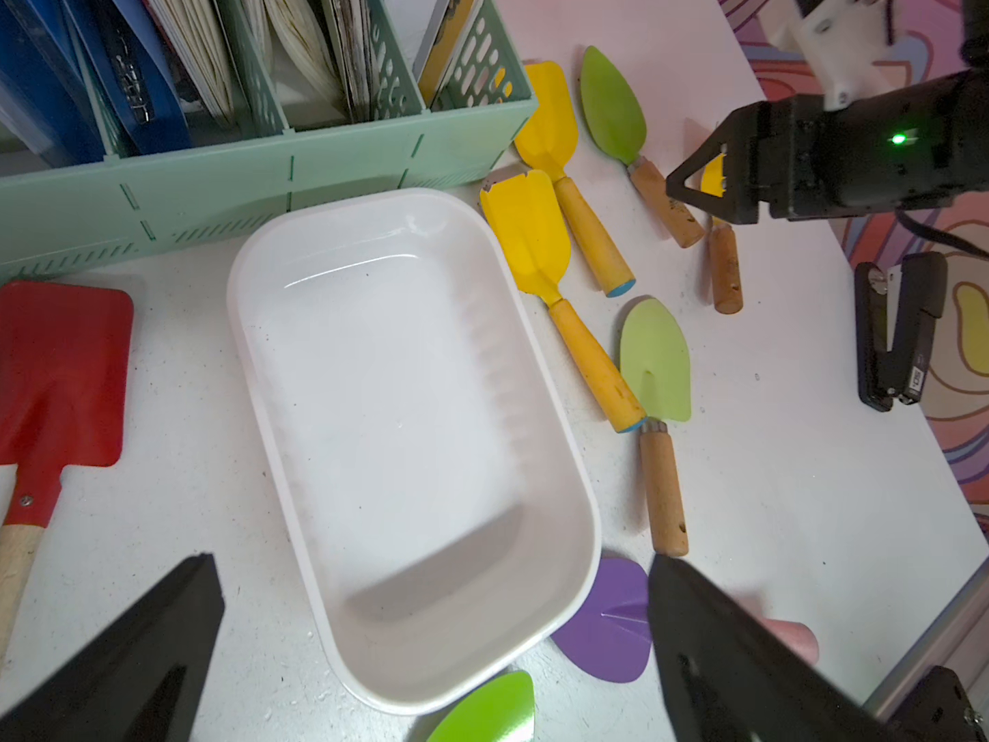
Q: how far are the fingertips from the red shovel seen at 61,330? I need it in millimetres. Roughly is fine. Answer in a sentence. Measured at the fingertips, my distance to the red shovel seen at 61,330 is 260mm.
By how much, and which way, is the yellow shovel seen at 520,208 off to the side of the gripper? I need it in millimetres. Roughly is fine. Answer in a sentence. The left-right offset of the yellow shovel seen at 520,208 with respect to the end effector is 74mm right.
